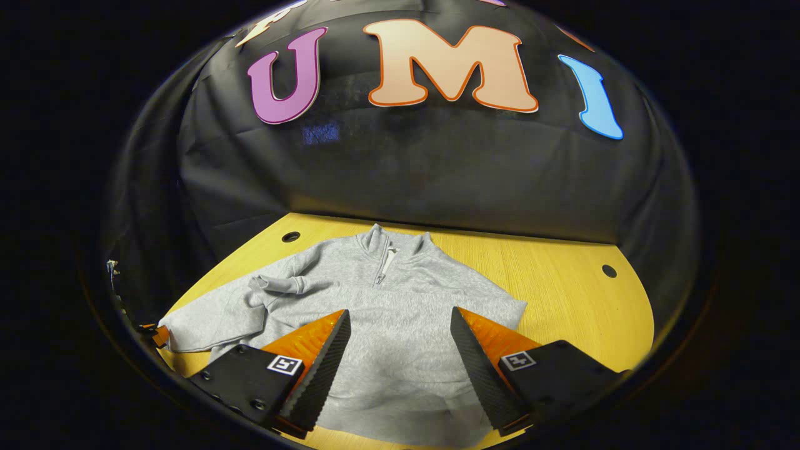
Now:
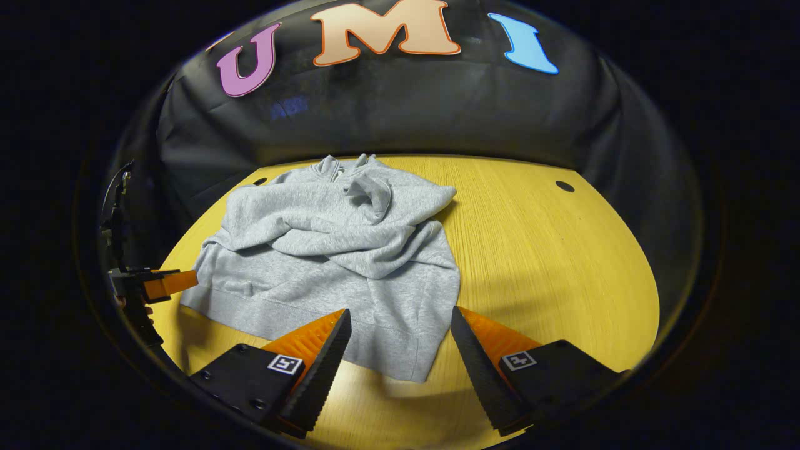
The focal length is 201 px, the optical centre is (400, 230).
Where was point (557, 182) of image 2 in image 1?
[603, 267]
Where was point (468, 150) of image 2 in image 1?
[526, 230]
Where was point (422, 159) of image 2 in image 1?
[479, 239]
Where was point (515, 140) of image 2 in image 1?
[572, 220]
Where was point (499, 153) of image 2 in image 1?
[555, 233]
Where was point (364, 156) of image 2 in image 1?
[418, 233]
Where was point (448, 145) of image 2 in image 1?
[507, 224]
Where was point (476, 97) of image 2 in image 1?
[546, 171]
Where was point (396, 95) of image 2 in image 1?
[462, 160]
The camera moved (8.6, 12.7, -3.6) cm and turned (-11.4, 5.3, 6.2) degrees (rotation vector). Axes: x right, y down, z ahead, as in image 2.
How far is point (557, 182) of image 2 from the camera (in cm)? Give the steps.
In image 1: (603, 267)
Lens distortion: too large to triangulate
Depth by eye ≈ 39.0 cm
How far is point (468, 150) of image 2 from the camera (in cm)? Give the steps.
In image 1: (526, 230)
Lens distortion: too large to triangulate
Depth by eye ≈ 49.1 cm
